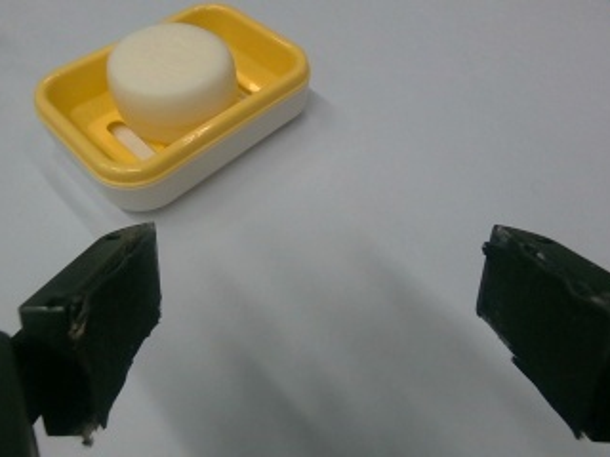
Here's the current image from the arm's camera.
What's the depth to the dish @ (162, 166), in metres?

about 0.180 metres

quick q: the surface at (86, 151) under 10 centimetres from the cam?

no

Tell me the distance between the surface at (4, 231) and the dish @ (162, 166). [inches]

about 3.6 inches

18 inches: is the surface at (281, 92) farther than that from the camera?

no

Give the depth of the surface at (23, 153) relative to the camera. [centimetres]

about 22.2 centimetres

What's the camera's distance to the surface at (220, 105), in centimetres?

about 20.4 centimetres

